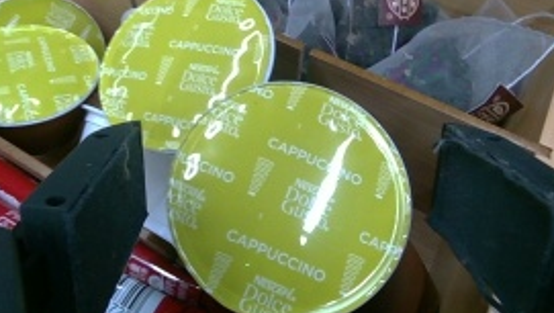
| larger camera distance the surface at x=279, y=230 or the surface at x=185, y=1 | The surface at x=185, y=1 |
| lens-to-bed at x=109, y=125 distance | Not in frame |
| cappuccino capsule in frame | Yes |
